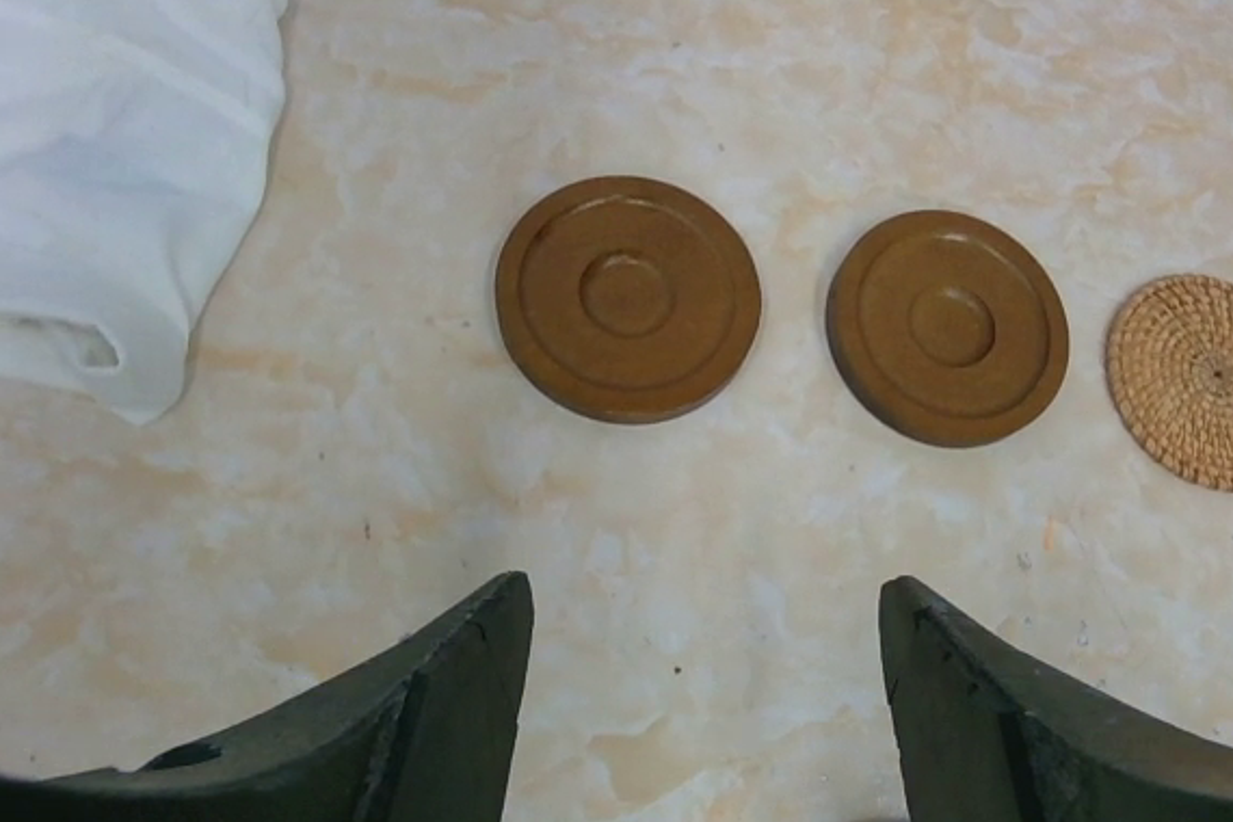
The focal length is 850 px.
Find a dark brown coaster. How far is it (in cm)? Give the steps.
Position in the image: (630, 295)
Edges: (496, 300), (760, 300)
Span in the image = 760 - 496 = 264 px
Physical span ≈ 10.8 cm
Depth = focal length · physical span / span in the image = 850 · 10.8 / 264 = 34.8 cm
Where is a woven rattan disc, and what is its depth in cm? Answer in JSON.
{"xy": [1212, 381], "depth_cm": 38.7}
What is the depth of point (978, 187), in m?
0.40
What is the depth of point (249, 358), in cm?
32.6
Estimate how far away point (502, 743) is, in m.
0.13
